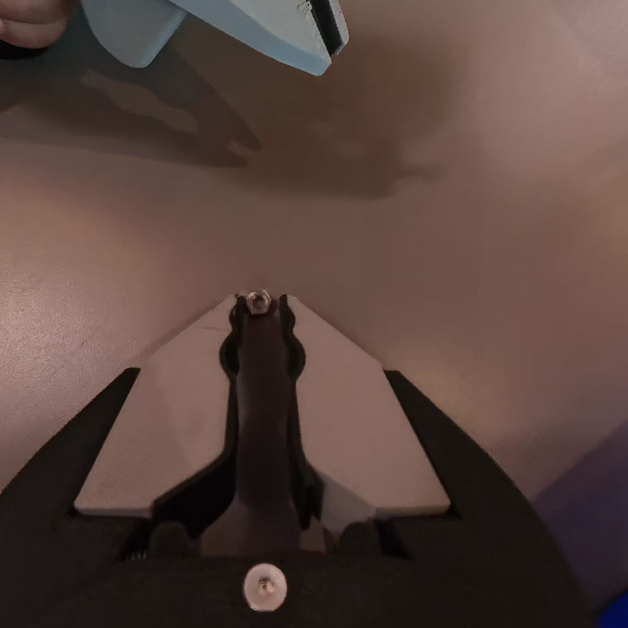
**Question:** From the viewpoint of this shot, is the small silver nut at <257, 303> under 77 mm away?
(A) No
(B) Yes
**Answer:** (A)

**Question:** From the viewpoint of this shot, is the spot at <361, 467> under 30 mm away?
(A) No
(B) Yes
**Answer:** (A)

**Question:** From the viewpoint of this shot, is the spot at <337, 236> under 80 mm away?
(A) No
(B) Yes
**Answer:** (A)

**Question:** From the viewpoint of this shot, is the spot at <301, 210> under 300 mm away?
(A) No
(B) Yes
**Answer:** (B)

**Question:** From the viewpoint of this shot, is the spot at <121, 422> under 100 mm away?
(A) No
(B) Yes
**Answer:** (B)

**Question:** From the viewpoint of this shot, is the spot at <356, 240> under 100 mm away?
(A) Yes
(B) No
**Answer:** (B)

